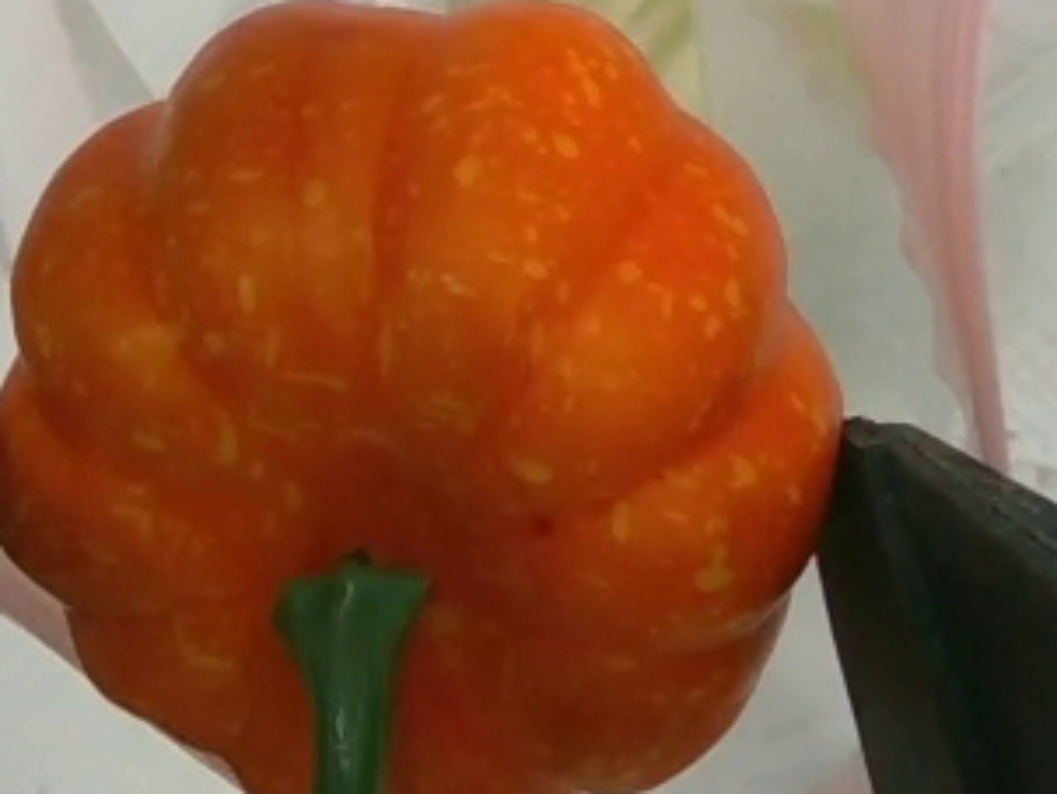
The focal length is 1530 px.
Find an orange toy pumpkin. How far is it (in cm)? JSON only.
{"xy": [425, 400], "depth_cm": 11.9}
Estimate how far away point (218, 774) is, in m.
0.336
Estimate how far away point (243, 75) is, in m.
0.126
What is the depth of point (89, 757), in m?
0.344
